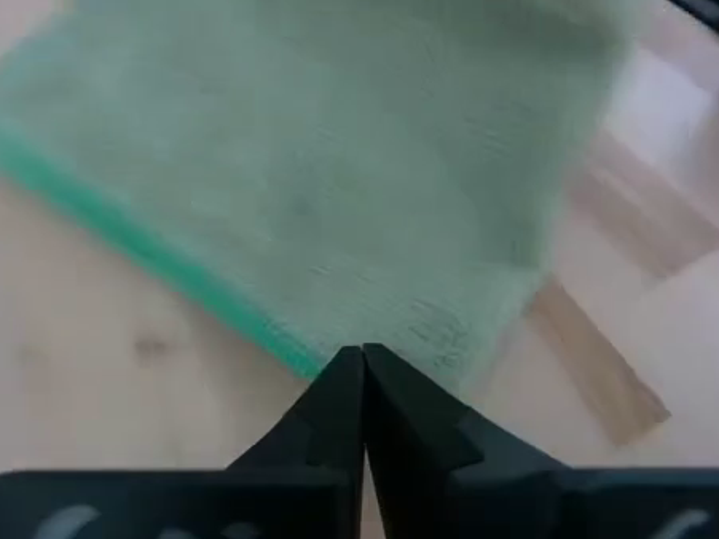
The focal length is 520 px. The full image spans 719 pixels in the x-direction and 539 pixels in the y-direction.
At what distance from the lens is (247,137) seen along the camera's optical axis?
5.94 inches

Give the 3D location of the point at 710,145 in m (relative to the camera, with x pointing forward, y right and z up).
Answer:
(0.152, 0.096, 0.034)

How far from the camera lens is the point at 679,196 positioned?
14.4 centimetres

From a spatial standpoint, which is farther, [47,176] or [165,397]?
[47,176]

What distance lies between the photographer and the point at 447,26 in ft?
0.54

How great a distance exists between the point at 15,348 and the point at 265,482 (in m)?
0.13

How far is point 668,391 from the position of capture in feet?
0.39

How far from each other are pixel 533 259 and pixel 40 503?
121 millimetres

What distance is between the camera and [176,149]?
151mm

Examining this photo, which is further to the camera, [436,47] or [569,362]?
[436,47]

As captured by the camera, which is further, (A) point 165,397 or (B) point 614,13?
(B) point 614,13

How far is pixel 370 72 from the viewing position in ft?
0.52

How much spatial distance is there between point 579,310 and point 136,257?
11.8 centimetres

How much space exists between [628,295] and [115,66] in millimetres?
169

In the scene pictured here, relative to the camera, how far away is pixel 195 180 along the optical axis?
0.478 feet

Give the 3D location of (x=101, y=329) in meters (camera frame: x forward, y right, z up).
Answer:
(0.132, -0.070, -0.016)

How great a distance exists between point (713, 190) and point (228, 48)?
0.15 metres

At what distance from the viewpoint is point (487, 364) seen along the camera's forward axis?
0.12 m

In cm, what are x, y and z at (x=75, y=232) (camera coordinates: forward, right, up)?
(14.7, -8.5, 1.1)

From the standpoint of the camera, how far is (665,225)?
0.459 feet

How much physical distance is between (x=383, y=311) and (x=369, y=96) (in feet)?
0.22
